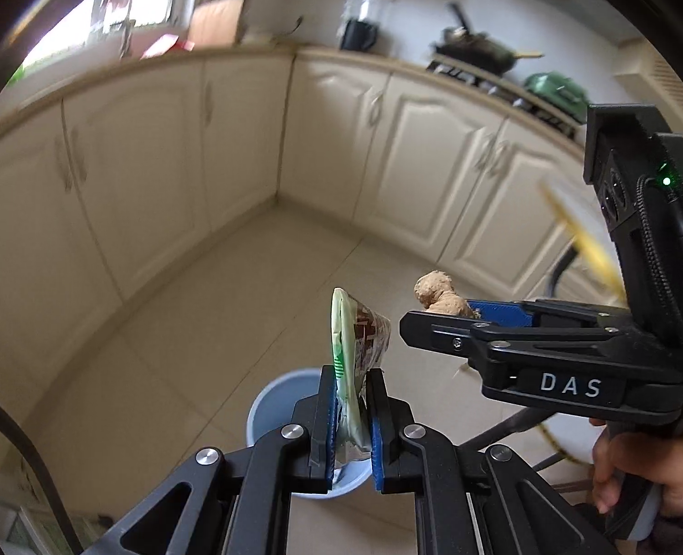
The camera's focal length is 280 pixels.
Which is farther out, the flattened green-and-white wrapper at pixel (356, 345) or the beige tiled floor at pixel (212, 331)?
the beige tiled floor
Which is farther out, the pale blue bin at pixel (276, 395) or the surface at (373, 212)?
the surface at (373, 212)
Which is farther out, the surface at (463, 462) or the surface at (233, 246)?
the surface at (233, 246)
Which is farther out, the surface at (112, 410) or the surface at (458, 202)?
the surface at (458, 202)
What's the camera's distance to the surface at (587, 285)?
86 cm
The surface at (207, 265) — depth?
107 cm
Let me check the distance from the pale blue bin at pixel (276, 395) to the flattened green-and-white wrapper at pixel (356, 345).
60 cm
